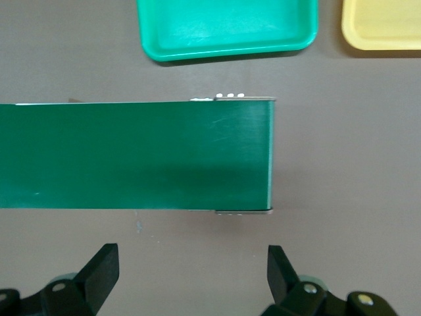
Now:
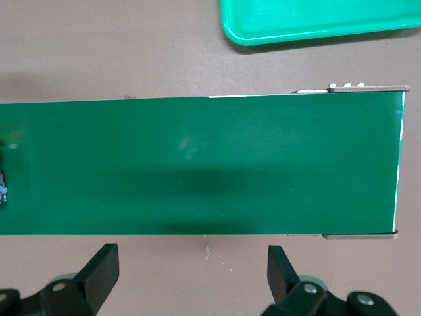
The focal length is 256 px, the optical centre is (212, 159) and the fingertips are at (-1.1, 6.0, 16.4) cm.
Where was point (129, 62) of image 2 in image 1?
[72, 71]
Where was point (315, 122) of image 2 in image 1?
[203, 123]
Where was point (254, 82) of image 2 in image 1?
[172, 89]
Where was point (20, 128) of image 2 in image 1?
out of view
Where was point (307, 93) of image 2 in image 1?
[197, 101]
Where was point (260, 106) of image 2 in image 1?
[161, 111]
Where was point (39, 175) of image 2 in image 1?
out of view
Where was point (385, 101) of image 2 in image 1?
[255, 108]
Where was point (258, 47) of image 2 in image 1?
[173, 61]
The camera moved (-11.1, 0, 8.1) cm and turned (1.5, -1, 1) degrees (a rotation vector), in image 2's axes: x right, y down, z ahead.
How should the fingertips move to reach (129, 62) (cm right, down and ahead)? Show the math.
Same point in image 1: (72, 71)
Lens distortion: small
With the camera's turn undone = (72, 71) rotated by (-1.5, 1, -1) degrees = (77, 82)
Disparity in x = 77 − 129 = -52 px
Pixels from centre = 77 − 212 = -135 px
Depth = (focal length × move right − pixels from centre × move ahead) / disparity = (256 × (-11.1) − (-135) × 8.1) / (-52) = (-2841.6 − (-1093.5)) / (-52) = -1748.1 / (-52) = 33.6 cm
Right of the camera = (x − centre x) × depth / focal length = (129 − 212) × 33.6 / 256 = -10.9 cm
Down from the camera = (y − centre y) × depth / focal length = (62 − 159) × 33.6 / 256 = -12.7 cm
From the fingertips = (right, down, depth) − fingertips = (-10.9, -12.7, 33.6) − (-1.1, 6.0, 16.4) = (-9.8, -18.7, 17.2) cm
Between the fingers? no
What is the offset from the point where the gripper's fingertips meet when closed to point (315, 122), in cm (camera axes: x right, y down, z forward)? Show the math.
Same point in image 1: (203, 123)
Lens distortion: small
With the camera's turn undone = (203, 123) rotated by (-1.5, 1, -1) degrees = (207, 130)
Disparity in x = 207 − 315 = -108 px
Pixels from centre = 207 − 212 = -5 px
Depth = (focal length × move right − pixels from centre × move ahead) / disparity = (256 × (-11.1) − (-5) × 8.1) / (-108) = (-2841.6 − (-40.5)) / (-108) = -2801.1 / (-108) = 25.9 cm
Right of the camera = (x − centre x) × depth / focal length = (315 − 212) × 25.9 / 256 = 10.4 cm
Down from the camera = (y − centre y) × depth / focal length = (122 − 159) × 25.9 / 256 = -3.7 cm
From the fingertips = (right, down, depth) − fingertips = (10.4, -3.7, 25.9) − (-1.1, 6.0, 16.4) = (11.5, -9.7, 9.5) cm
Between the fingers? no
